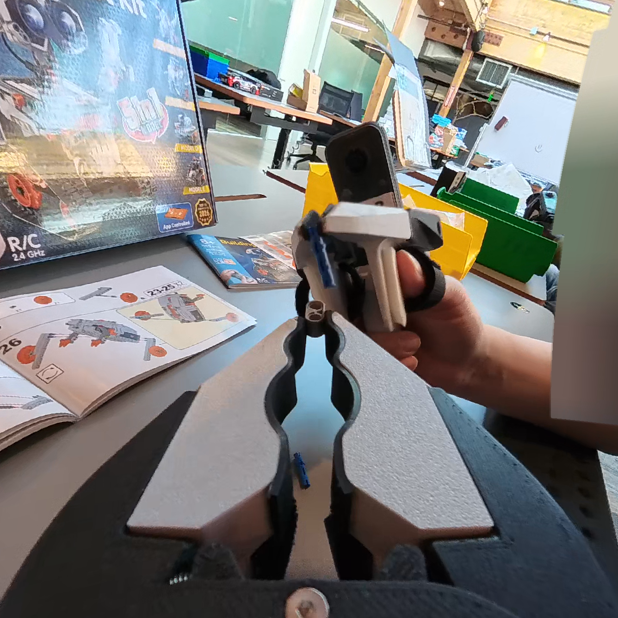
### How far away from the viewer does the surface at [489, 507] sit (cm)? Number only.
6.3

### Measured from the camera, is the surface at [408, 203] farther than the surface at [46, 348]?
Yes

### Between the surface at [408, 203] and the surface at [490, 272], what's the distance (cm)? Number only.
28.9

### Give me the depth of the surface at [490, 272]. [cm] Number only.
85.3

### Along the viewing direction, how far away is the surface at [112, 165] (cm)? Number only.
36.3

